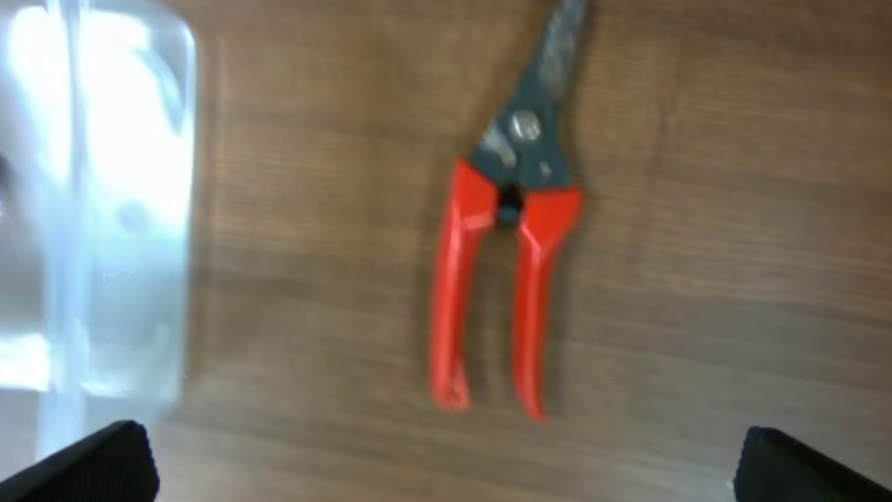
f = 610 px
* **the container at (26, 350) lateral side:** Left
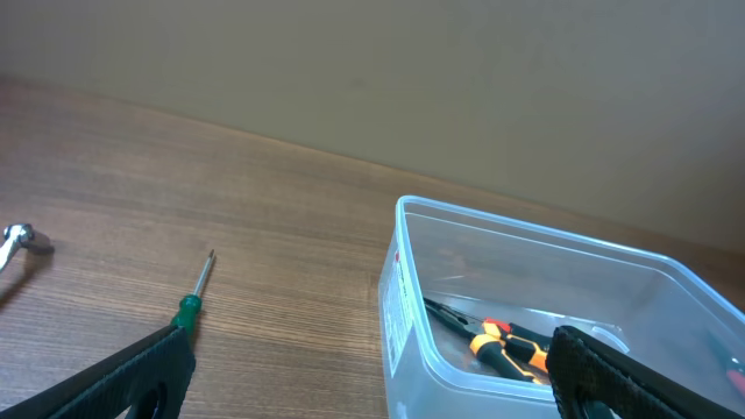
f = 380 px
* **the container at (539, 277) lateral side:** Right
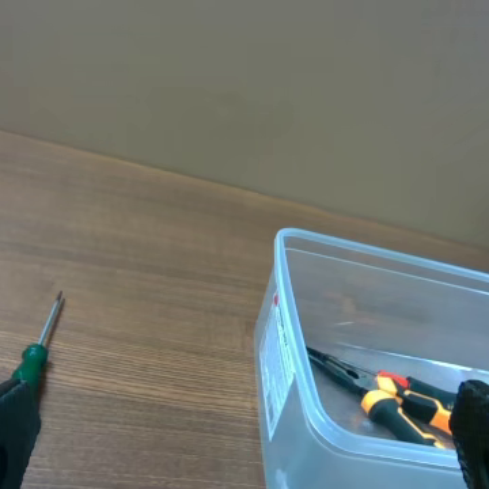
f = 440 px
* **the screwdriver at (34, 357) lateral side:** Left
